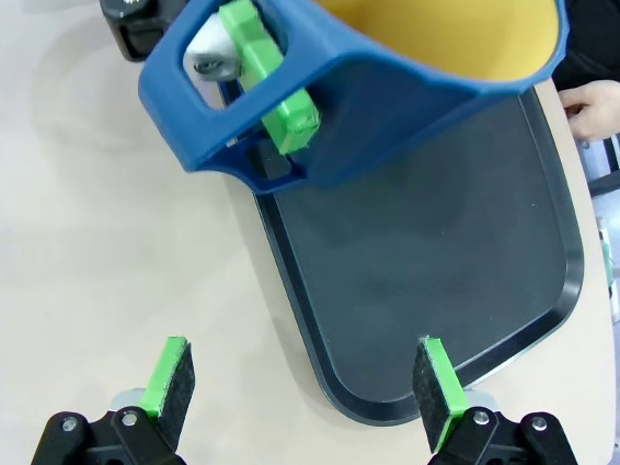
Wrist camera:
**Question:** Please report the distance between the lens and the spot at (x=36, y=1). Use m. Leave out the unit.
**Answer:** 0.220

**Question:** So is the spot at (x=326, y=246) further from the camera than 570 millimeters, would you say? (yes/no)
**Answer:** no

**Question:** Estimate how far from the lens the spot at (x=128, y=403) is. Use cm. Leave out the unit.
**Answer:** 9.3

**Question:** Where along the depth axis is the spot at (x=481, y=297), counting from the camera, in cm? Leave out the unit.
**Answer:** 28.4

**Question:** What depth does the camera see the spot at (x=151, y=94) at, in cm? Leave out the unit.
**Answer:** 7.6

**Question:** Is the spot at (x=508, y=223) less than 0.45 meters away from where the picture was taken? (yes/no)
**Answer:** yes

